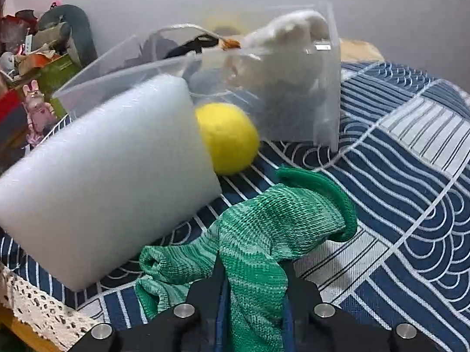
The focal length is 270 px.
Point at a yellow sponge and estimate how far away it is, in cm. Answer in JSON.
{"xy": [230, 135], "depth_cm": 15.1}
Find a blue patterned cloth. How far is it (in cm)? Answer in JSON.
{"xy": [444, 254], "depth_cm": 11.6}
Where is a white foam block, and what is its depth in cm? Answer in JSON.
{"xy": [111, 182], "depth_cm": 11.0}
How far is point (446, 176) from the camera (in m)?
0.145
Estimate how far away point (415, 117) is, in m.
0.182
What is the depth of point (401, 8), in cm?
110.6
